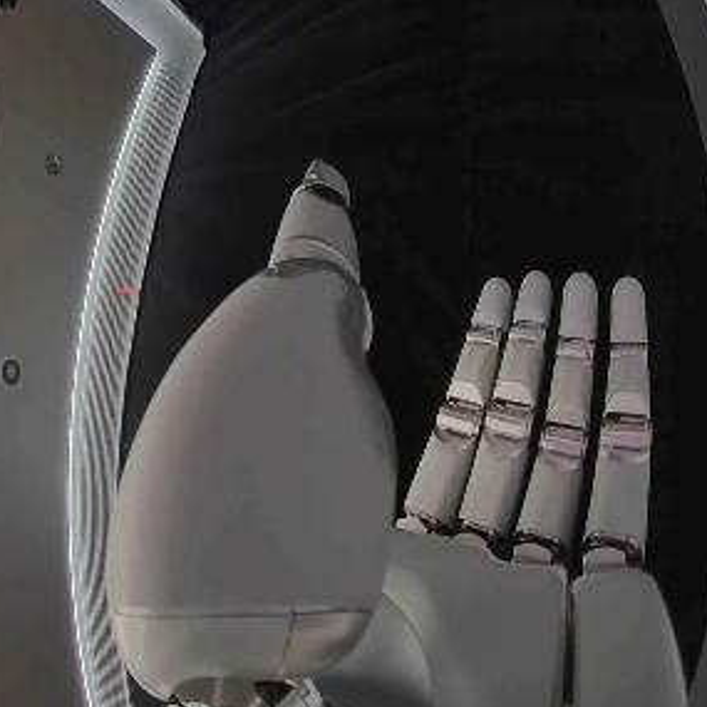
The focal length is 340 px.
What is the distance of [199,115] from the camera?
99.9 centimetres

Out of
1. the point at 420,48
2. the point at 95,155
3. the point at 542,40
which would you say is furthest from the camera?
the point at 95,155

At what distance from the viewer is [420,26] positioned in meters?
0.603

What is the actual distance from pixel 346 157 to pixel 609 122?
19.50 inches

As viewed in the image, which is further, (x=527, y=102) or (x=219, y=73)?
(x=219, y=73)

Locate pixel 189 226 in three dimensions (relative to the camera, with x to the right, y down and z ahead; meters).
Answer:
(-0.481, -0.289, 0.903)

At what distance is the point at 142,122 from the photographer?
3.181 feet

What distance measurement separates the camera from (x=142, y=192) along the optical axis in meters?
0.997

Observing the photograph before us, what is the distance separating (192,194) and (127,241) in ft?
0.943

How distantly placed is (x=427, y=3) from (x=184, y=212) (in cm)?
81.0

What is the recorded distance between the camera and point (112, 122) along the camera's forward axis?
0.900 meters

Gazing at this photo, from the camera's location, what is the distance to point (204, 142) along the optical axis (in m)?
0.945

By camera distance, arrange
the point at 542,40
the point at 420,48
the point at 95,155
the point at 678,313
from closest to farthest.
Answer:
the point at 678,313 < the point at 542,40 < the point at 420,48 < the point at 95,155

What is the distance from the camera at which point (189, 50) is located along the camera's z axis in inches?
40.91

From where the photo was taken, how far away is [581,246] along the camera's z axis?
0.409 metres

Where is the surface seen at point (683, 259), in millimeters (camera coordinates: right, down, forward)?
(464, -104, 326)

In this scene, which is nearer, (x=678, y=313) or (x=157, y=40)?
(x=678, y=313)

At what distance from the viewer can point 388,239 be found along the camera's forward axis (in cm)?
57.2

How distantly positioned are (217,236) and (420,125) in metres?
0.549

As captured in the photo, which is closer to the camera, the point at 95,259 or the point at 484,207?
the point at 484,207

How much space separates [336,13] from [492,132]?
0.580m

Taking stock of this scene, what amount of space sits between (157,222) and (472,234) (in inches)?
40.50

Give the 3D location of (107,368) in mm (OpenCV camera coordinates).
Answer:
(-807, 45, 957)
